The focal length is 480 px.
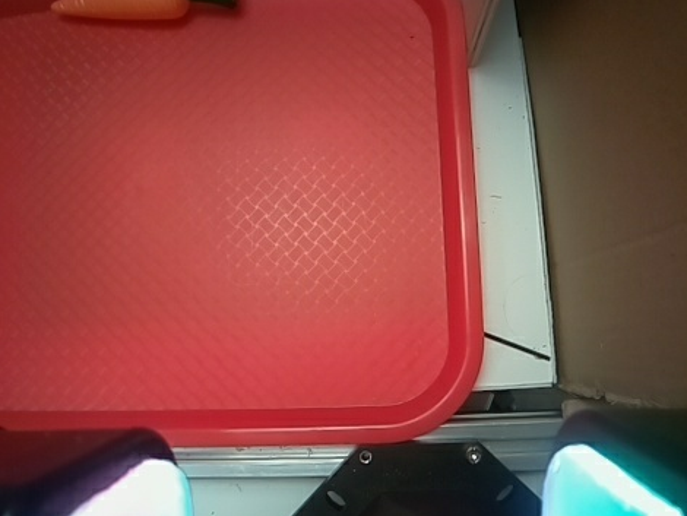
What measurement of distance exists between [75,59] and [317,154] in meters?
0.18

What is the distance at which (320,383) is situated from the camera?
0.28 meters

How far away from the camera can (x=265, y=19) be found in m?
0.31

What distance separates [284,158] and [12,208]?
0.18m

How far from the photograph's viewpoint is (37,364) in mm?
286

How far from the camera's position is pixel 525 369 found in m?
0.28

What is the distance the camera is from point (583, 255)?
23.9 cm

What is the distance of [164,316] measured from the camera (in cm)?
28.8

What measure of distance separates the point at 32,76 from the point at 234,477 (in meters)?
0.29

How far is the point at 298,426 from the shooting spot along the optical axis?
268 mm

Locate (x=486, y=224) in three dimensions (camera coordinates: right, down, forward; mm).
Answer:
(86, -20, 291)

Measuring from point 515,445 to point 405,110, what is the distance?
211mm

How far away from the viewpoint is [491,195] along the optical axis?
0.961 feet

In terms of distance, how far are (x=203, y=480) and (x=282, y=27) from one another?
0.28 meters

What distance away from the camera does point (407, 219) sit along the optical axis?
0.29 metres

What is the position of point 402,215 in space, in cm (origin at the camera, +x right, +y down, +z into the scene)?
(3.5, -2.6, 29.1)

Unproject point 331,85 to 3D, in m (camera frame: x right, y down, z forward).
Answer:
(-0.008, -0.108, 0.305)
